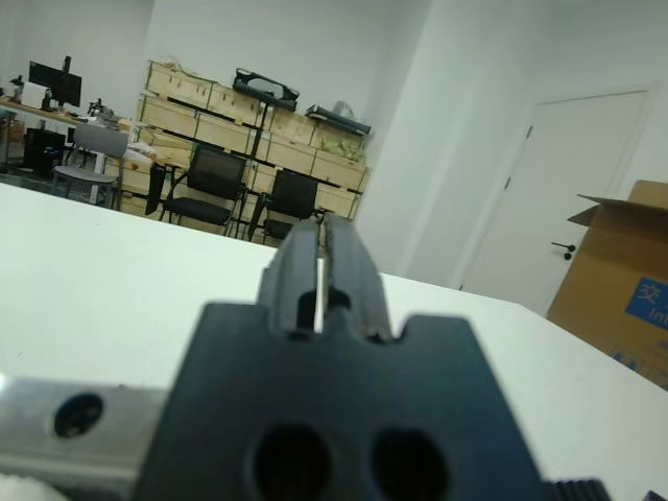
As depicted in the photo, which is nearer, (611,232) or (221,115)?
(611,232)

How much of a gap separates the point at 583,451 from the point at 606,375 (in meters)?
0.352

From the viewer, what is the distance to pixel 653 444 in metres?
0.353

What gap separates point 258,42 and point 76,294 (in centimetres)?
327.4

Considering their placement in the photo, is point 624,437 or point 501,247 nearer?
point 624,437

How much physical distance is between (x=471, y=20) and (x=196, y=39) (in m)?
2.372

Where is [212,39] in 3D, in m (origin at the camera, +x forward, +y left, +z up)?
(2.811, 0.946, 1.952)

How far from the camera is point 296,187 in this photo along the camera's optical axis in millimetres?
2549

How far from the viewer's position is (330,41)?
9.733ft

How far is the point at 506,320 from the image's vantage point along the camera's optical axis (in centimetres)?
69.9

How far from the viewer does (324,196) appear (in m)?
2.865

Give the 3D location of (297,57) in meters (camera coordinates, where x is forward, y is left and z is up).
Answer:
(2.959, 0.169, 1.867)

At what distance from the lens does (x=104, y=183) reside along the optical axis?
194.9 cm

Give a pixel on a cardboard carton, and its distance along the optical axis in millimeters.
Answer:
[626, 271], 1545 millimeters

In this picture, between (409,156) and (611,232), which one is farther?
(409,156)

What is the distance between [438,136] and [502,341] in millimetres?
2526

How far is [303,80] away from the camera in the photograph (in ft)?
9.896

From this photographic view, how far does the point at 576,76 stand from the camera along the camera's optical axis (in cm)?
226.8
